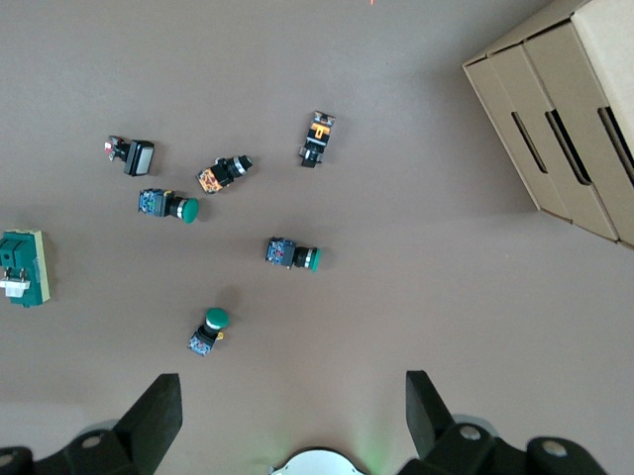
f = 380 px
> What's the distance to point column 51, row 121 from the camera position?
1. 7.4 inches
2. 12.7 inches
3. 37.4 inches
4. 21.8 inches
4.
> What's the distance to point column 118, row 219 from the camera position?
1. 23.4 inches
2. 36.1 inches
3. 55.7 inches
1.
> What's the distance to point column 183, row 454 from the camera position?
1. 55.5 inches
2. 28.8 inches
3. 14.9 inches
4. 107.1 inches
2.
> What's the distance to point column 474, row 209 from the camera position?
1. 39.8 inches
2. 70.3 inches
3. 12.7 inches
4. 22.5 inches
4.
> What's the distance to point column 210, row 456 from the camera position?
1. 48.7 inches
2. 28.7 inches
2.
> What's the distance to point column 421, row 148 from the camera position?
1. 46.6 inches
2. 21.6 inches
2.
